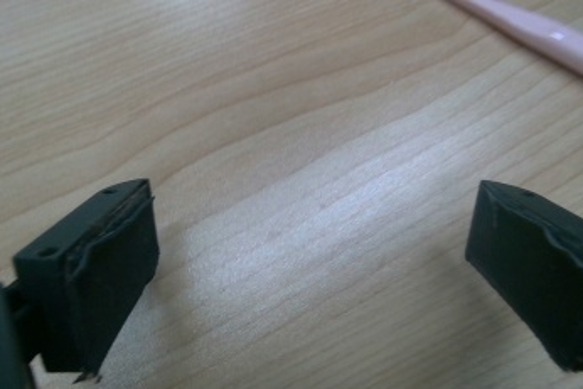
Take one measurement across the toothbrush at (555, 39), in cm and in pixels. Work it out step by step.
Actual size ≈ 1.4 cm
Endpoints: (546, 58), (563, 25)
Size in the image = sqrt((563 - 546)^2 + (58 - 25)^2) = 37 px
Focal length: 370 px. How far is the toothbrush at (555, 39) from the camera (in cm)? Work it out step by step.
Depth = focal length * actual size / size in the image = 370 * 1.4 / 37 = 14.0 cm
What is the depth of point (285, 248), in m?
0.106
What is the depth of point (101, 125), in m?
0.120
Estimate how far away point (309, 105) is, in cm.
12.4
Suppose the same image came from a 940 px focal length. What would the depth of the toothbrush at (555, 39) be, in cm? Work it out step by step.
Depth = focal length * actual size / size in the image = 940 * 1.4 / 37 = 35.6 cm
